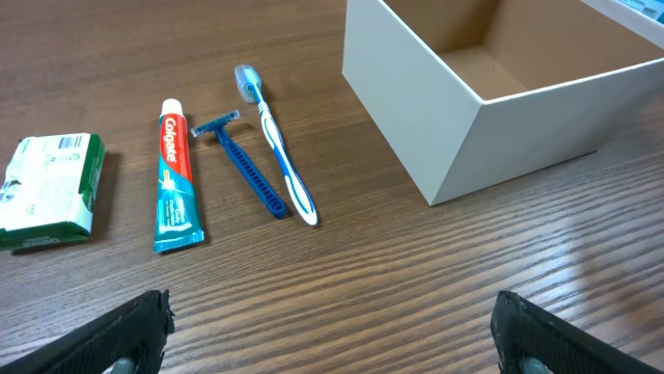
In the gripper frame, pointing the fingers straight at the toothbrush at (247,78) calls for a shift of 8.1 cm left and 2.5 cm up.
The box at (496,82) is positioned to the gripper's right.
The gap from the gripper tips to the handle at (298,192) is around 16.4 cm.
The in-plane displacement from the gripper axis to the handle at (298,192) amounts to 2.6 cm left and 4.3 cm down.
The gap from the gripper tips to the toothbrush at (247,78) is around 27.1 cm.
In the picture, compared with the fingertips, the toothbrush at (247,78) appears higher.
